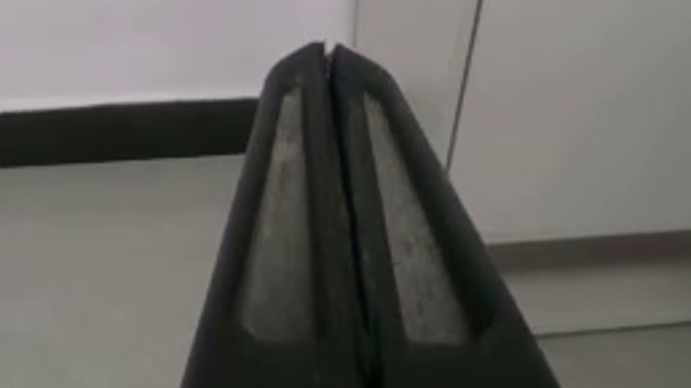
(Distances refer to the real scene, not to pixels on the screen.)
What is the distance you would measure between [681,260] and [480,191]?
28.7 cm

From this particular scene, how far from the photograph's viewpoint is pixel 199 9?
0.714 m

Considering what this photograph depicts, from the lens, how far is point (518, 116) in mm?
538

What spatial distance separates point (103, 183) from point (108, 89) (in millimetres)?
89

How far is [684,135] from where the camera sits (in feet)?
1.919

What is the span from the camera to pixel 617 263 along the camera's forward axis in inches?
30.03

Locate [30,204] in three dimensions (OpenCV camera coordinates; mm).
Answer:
(-282, 10, 751)

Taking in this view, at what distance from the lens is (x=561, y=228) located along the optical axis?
2.061 ft

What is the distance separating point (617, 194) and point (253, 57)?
12.78 inches

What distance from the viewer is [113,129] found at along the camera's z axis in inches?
30.17

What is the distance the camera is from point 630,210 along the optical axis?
0.630 metres

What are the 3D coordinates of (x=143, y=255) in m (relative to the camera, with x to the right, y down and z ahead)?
(-0.176, 0.052, 0.736)

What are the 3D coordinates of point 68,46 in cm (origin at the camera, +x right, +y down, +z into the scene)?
(-23.7, -12.5, 71.0)

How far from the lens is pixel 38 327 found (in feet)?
2.235

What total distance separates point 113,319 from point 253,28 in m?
0.270

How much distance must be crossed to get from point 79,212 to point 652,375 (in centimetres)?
49.5

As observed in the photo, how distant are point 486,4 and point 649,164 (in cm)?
19.7

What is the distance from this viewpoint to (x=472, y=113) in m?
0.528
